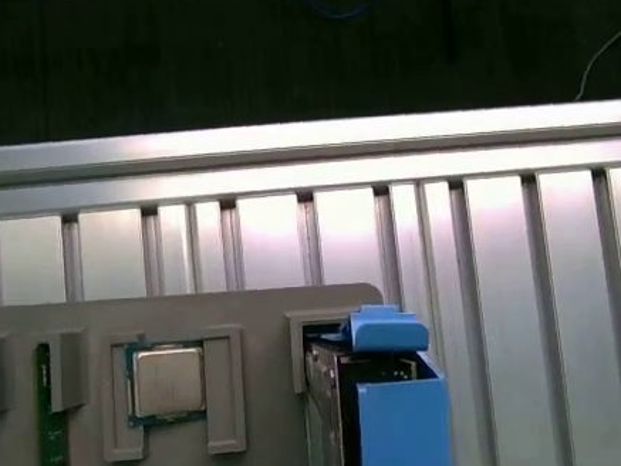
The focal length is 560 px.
Which sits closer to the camera, the disk at [397, 432] or the ribbed metal tabletop at [583, 362], in this frame?
Answer: The disk is closer to the camera.
Work out how far the ribbed metal tabletop at [583, 362] is from the disk at [397, 432].
Answer: About 8.1 in.
Give me the depth of the processor chip at [168, 382].
Answer: It's 10.2 in away.
Tell me the distance between the processor chip at [168, 382] and the spot at pixel [584, 213].
Answer: Best guess: 9.1 in.
Distance of the spot at pixel [525, 264] relative to the spot at pixel [209, 97]?
Answer: 37.3 in or so.
